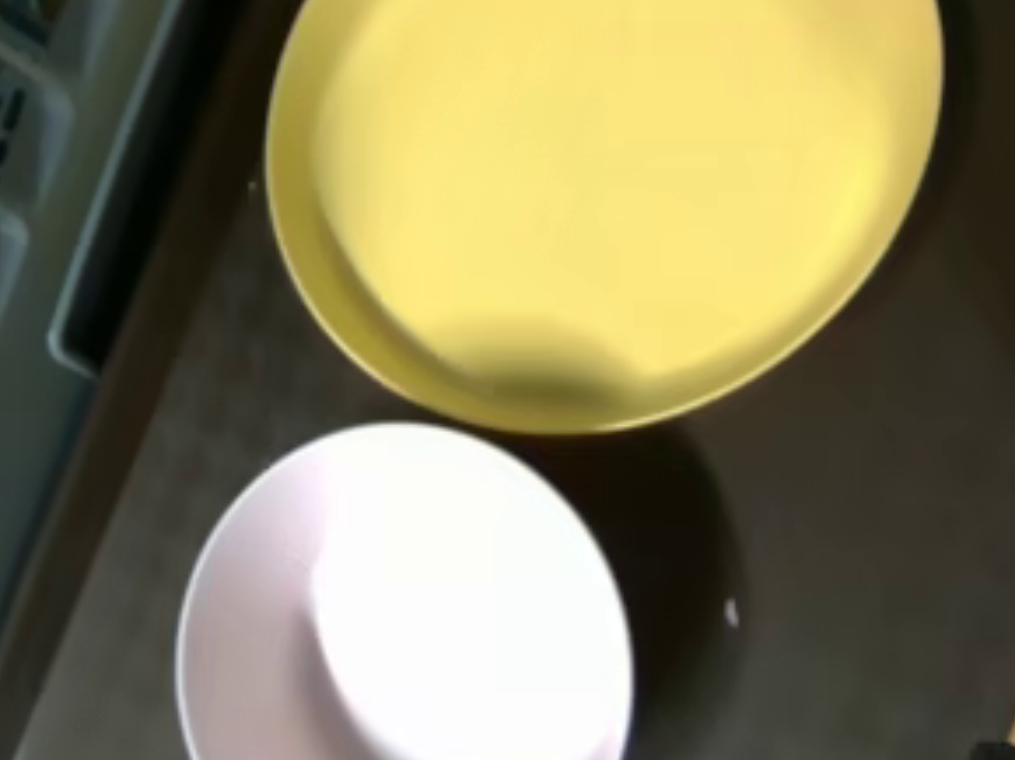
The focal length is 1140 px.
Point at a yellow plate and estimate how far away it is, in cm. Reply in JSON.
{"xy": [610, 78], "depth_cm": 32.5}
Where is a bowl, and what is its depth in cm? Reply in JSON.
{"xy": [400, 618], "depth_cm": 32.1}
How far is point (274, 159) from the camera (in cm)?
34.4
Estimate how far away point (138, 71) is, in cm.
35.2
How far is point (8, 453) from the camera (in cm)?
35.1
